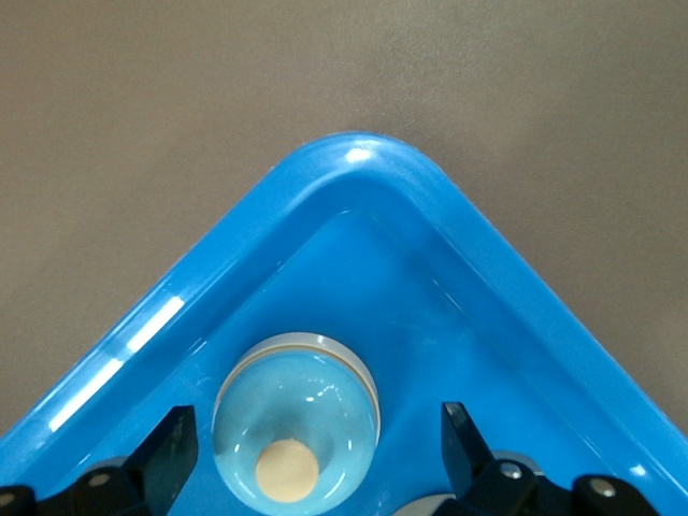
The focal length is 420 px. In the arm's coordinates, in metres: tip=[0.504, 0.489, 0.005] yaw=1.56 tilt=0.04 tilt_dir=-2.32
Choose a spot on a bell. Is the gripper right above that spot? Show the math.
Bell: pixel (296, 419)
Where the gripper would land: (318, 411)
Offset right in the image ≈ -0.005 m
Offset up in the image ≈ 0.011 m
Image right, in the arm's axes = (cos(yaw), sin(yaw)) = (cos(1.56), sin(1.56)) = (0.011, 1.000)
Image up, in the arm's axes = (-sin(yaw), cos(yaw)) = (-1.000, 0.011)
Move = offset right * image right + offset up * image up = -0.005 * (0.011, 1.000) + 0.011 * (-1.000, 0.011) = (-0.011, -0.005) m
Goal = tip + move = (0.504, 0.489) + (-0.011, -0.005) = (0.493, 0.484) m
Length of the move = sqrt((-0.011)^2 + (-0.005)^2) = 0.012 m
Lined up (within 0.02 m)? 0.012 < 0.02, so yes
